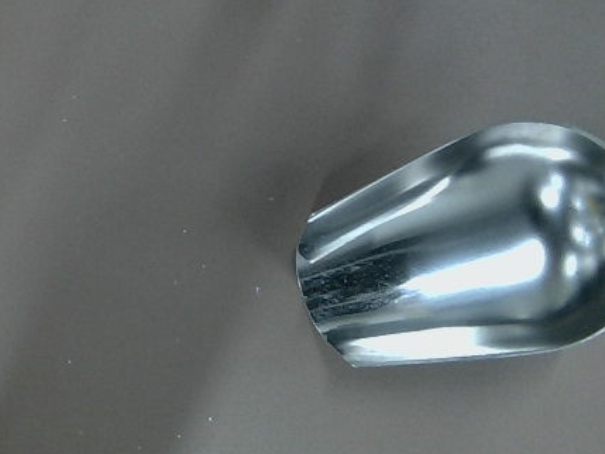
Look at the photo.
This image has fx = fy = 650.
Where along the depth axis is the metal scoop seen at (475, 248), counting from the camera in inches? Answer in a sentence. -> I'd say 11.3 inches.
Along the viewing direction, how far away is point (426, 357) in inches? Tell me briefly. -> 11.3 inches or so.
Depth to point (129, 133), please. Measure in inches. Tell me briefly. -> 11.8 inches, roughly.
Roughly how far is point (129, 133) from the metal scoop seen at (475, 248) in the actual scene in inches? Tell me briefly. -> Looks like 6.5 inches.
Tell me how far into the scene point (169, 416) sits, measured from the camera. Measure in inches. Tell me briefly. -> Roughly 11.8 inches from the viewpoint.
